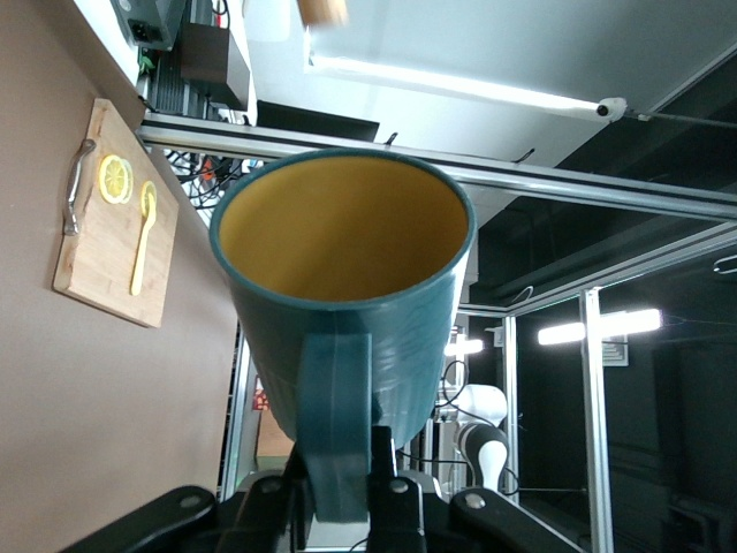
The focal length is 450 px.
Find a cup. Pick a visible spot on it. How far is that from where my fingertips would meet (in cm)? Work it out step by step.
Where the fingertips would meet: at (344, 450), depth ≈ 16.4 cm
Cup: at (341, 247), depth ≈ 18.0 cm
Ahead = object depth - fingertip depth = 18.0 - 16.4 = 1.6 cm
Right of the fingertips ≈ -0.2 cm
Down from the fingertips ≈ -7.6 cm
Straight-line distance = sqrt(ahead^2 + right^2 + down^2) = sqrt(1.6^2 + (-0.2)^2 + (-7.6)^2) = 7.8 cm
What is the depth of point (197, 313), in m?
1.12
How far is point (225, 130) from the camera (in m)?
0.66
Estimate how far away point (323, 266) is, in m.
0.18
